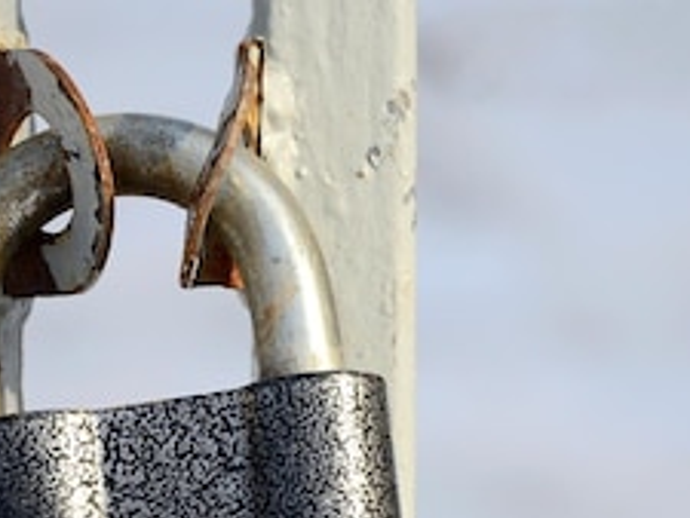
Query: the padlock further than 10 inches from cam
(a) No (b) Yes
Result: b
Query: Less than 10 inches from the camera: is that where the padlock shackle @ column 44, row 197 is?
(a) No (b) Yes
Result: a
Query: please estimate depth for the metal bracket @ column 84, row 163
(a) 30.7 inches (b) 91.6 inches (c) 53.0 inches
Result: a
Query: depth of the surface at column 265, row 507
(a) 14.5 inches (b) 30.0 inches (c) 62.4 inches (d) 129.5 inches
Result: b
Query: Say the depth of the surface at column 237, row 222.
(a) 31.0 inches (b) 58.6 inches
Result: a
Query: Kindly provide the distance between the padlock @ column 142, row 504 and the metal bracket @ column 84, row 163.
(a) 3.4 inches (b) 1.6 inches (c) 2.3 inches (d) 1.1 inches
Result: c
